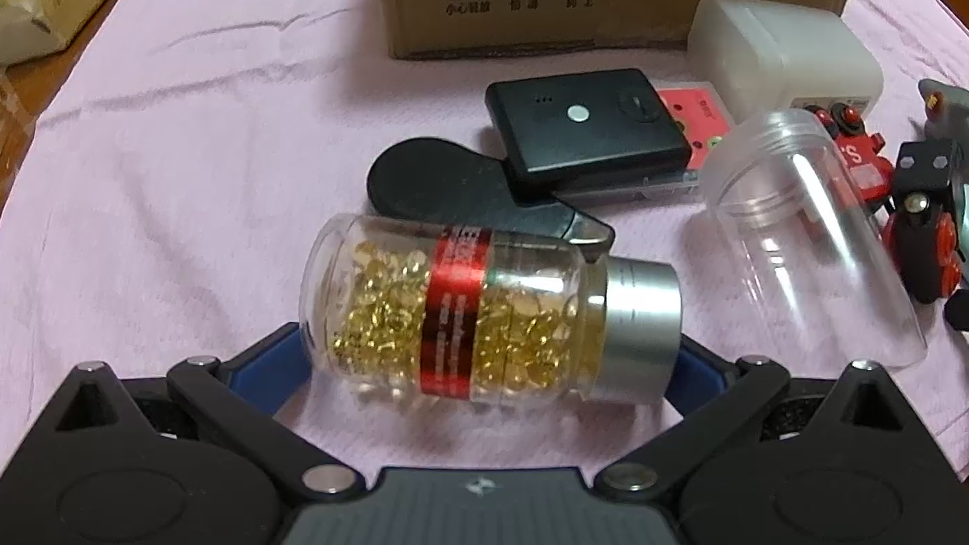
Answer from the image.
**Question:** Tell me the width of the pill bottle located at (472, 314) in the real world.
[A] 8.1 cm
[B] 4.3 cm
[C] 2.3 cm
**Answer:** [B]

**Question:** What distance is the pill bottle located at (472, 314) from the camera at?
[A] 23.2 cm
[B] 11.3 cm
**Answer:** [B]

